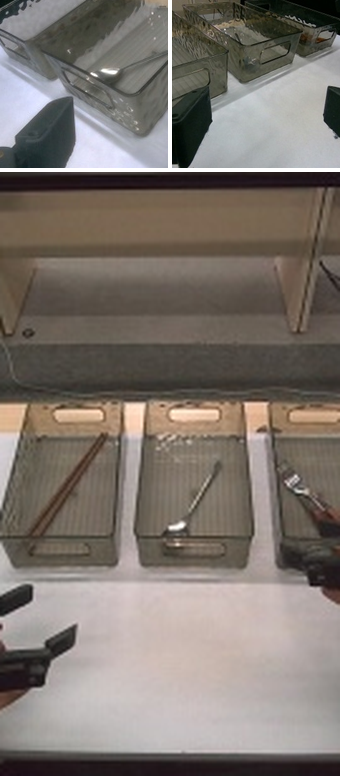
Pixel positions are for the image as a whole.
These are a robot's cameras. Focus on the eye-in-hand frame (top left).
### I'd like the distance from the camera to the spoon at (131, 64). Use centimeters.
31.2

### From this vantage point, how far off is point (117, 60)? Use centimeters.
33.2

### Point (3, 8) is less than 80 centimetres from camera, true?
Yes.

